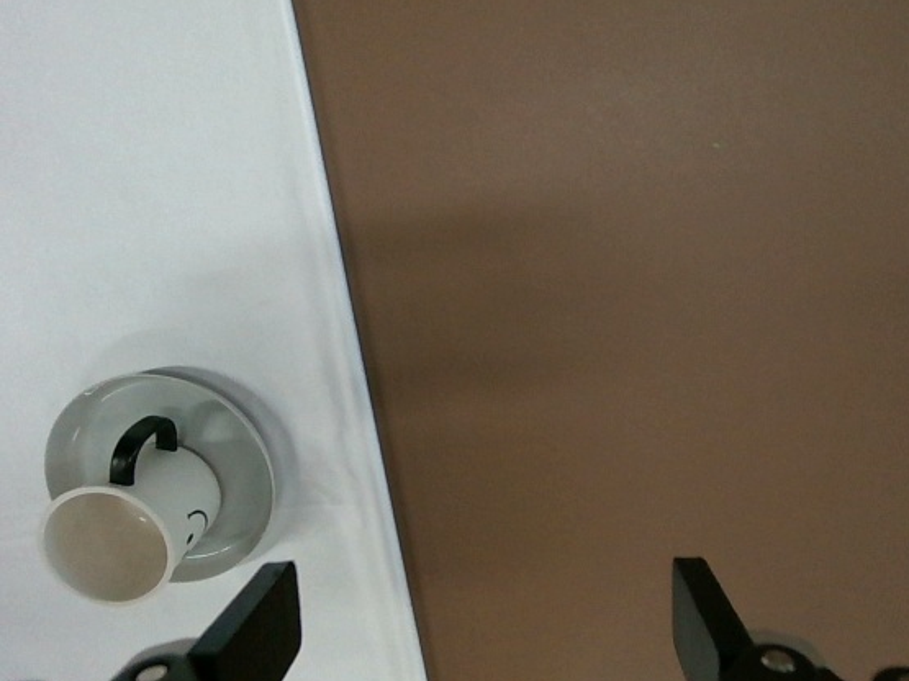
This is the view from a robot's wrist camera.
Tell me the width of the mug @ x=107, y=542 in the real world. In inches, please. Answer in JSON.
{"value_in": 3.0}
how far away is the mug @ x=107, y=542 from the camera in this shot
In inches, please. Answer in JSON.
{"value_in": 17.8}
